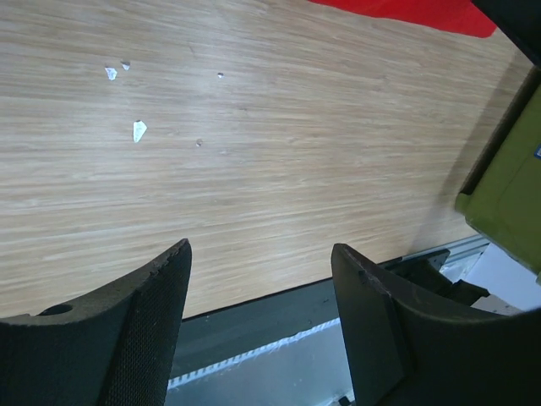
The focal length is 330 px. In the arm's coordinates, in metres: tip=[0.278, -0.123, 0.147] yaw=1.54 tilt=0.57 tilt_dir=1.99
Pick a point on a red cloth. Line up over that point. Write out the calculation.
Red cloth: at (453, 16)
Spot straight below the gripper: (170, 131)
Gap right in the picture ~ 0.258 m
Gap up in the picture ~ 0.064 m
Picture right, in the arm's axes = (cos(yaw), sin(yaw)) = (cos(1.54), sin(1.54)) = (0.031, 1.000)
Picture up, in the arm's axes = (-sin(yaw), cos(yaw)) = (-1.000, 0.031)
Move = gap right * picture right + gap up * picture up = 0.258 * (0.031, 1.000) + 0.064 * (-1.000, 0.031) = (-0.056, 0.260) m
Goal = tip + move = (0.278, -0.123) + (-0.056, 0.260) = (0.222, 0.137) m
Distance to move = sqrt((-0.056)**2 + 0.260**2) = 0.266 m
Lined up before the move (within 0.02 m)? 0.266 >= 0.02, so no
